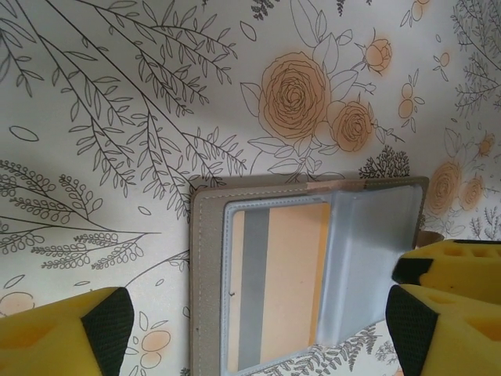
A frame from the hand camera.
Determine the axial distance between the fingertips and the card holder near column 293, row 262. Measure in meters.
0.055 m along the approach axis.
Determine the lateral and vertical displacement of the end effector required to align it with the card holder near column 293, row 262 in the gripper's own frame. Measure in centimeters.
Go 1.9 cm right and 3.1 cm down.
